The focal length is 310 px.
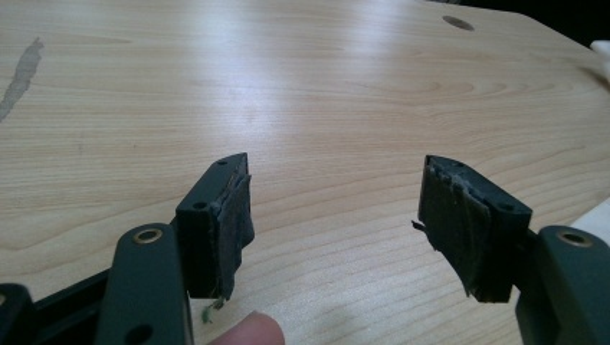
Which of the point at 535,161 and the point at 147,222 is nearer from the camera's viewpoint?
the point at 147,222

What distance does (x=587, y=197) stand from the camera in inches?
8.33

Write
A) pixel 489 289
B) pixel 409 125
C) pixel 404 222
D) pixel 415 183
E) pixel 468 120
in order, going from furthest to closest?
1. pixel 468 120
2. pixel 409 125
3. pixel 415 183
4. pixel 404 222
5. pixel 489 289

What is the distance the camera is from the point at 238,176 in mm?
88

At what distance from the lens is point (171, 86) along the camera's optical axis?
0.19 m

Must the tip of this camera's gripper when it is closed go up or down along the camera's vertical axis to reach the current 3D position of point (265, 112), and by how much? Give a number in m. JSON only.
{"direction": "up", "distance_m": 0.045}

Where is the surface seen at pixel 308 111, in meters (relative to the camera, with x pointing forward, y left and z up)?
(0.208, -0.002, 0.041)

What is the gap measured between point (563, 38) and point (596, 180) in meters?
0.46

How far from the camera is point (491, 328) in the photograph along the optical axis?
5.06 inches

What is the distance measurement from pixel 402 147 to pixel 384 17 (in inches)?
10.15

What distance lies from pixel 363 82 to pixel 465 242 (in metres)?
0.20

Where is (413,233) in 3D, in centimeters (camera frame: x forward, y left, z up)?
(15.5, -5.4, -3.0)

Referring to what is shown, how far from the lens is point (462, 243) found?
80mm

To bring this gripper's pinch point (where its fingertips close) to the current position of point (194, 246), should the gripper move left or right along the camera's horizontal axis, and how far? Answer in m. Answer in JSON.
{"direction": "left", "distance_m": 0.035}

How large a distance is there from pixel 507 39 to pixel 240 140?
461 mm

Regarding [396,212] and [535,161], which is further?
[535,161]

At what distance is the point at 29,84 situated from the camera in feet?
0.55

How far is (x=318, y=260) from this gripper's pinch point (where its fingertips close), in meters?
0.04

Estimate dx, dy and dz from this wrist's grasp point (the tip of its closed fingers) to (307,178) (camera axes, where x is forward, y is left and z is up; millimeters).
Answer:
(51, 9, 4)

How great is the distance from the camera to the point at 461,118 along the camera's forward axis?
248 mm

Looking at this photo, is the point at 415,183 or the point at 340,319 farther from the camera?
the point at 415,183

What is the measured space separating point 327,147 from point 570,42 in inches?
23.52

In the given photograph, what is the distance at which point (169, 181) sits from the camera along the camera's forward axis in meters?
0.14

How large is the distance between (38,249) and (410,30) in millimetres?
398

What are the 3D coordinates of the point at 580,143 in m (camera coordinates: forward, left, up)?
(0.267, -0.237, 0.026)

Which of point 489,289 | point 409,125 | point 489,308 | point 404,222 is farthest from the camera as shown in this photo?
point 409,125

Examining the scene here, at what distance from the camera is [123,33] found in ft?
0.73
